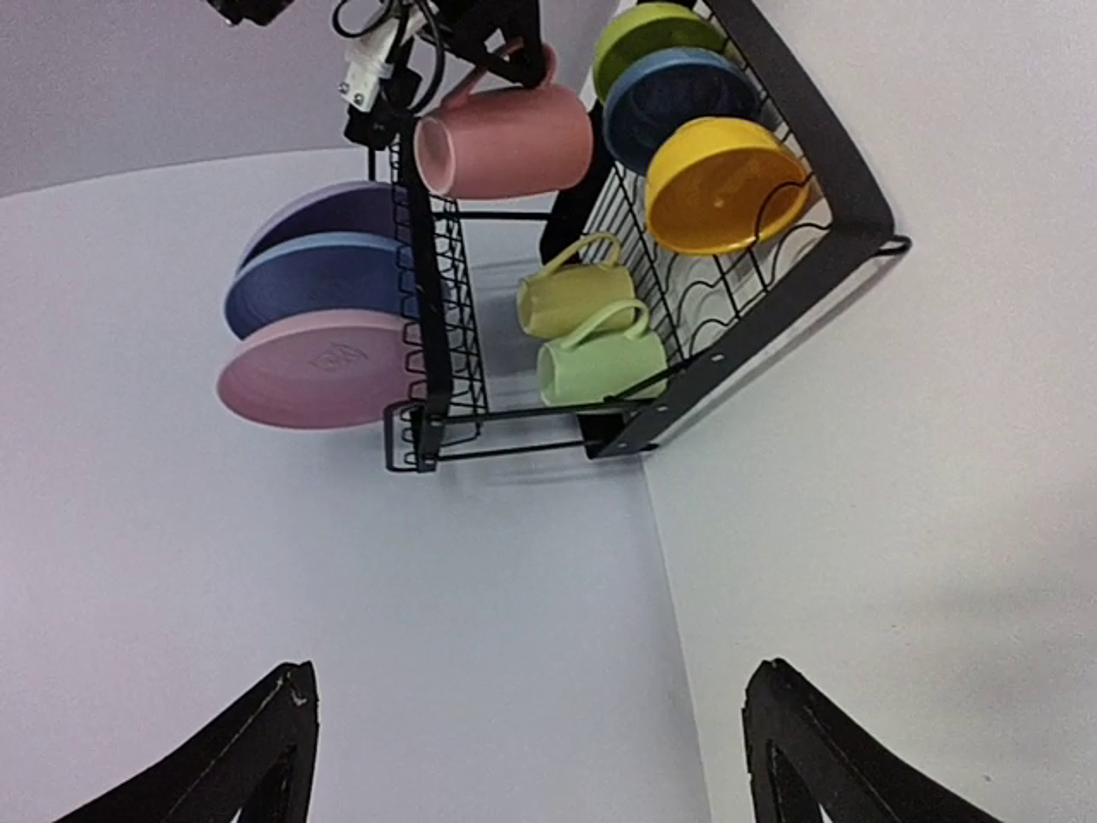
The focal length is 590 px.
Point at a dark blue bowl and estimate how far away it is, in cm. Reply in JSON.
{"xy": [672, 86], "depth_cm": 33.6}
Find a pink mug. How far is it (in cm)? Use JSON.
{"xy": [511, 141], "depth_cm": 35.6}
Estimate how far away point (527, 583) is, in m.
0.609
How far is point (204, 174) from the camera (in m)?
0.700
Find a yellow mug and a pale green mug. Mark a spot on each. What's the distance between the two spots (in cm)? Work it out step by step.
Yellow mug: pixel (561, 295), depth: about 54.8 cm
Pale green mug: pixel (585, 367), depth: about 50.2 cm
Difference in the image plane: about 7.3 cm
Depth difference = 54.8 - 50.2 = 4.6 cm
Distance = sqrt(difference in the image plane^2 + depth difference^2) = sqrt(7.3^2 + 4.6^2) = 8.6 cm
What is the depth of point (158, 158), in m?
0.667
